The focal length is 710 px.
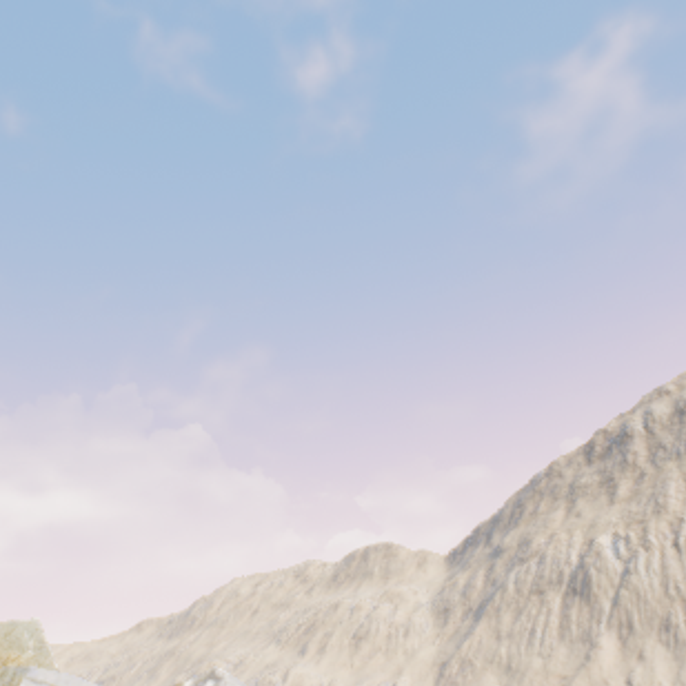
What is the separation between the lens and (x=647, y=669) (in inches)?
2390

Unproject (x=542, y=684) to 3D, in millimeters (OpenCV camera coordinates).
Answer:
(18680, 32528, 65571)

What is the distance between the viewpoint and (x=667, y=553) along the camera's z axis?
2868 inches

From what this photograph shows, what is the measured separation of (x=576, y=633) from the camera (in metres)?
70.7

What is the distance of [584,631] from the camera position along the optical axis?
230 ft

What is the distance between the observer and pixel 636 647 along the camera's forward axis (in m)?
64.2

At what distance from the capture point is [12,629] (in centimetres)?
2506

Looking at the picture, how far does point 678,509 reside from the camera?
79.4 m

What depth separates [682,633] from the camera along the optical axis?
204ft

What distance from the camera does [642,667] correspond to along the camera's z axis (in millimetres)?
61229

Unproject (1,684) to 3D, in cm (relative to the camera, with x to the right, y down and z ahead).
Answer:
(-970, 976, 1921)

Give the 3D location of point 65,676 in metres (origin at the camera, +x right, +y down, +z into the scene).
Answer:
(-8.33, 10.05, 20.38)
